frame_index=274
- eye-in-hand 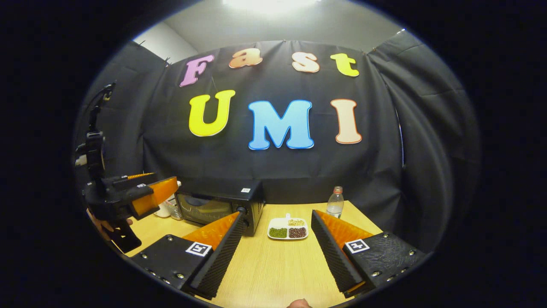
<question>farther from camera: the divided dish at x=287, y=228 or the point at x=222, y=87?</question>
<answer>the point at x=222, y=87</answer>
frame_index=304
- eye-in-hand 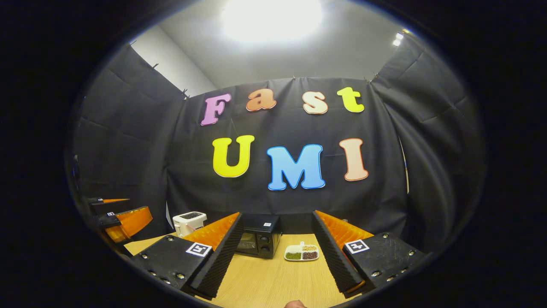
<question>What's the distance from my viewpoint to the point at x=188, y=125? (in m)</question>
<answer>1.099 m</answer>
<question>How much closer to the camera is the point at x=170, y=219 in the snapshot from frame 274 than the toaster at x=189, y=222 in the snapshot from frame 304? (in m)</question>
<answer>0.077 m</answer>
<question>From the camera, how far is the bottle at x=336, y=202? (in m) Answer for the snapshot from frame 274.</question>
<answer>0.411 m</answer>
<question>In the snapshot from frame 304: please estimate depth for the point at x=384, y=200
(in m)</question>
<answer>0.637 m</answer>
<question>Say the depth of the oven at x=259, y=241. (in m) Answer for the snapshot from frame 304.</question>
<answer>0.451 m</answer>
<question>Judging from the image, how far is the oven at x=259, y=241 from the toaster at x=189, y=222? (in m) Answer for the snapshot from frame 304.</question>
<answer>0.382 m</answer>
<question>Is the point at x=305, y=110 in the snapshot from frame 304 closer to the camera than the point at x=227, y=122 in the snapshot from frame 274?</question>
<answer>no</answer>
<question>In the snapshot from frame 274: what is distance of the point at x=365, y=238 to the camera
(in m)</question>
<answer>0.064 m</answer>
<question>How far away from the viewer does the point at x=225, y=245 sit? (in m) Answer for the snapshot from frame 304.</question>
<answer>0.081 m</answer>
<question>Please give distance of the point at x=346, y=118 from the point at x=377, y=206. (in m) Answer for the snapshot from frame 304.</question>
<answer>0.730 m</answer>
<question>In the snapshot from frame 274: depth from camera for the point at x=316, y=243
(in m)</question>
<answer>0.371 m</answer>
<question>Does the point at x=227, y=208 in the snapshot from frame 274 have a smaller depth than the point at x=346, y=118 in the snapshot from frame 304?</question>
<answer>yes</answer>
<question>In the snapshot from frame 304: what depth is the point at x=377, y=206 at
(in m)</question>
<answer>0.650 m</answer>
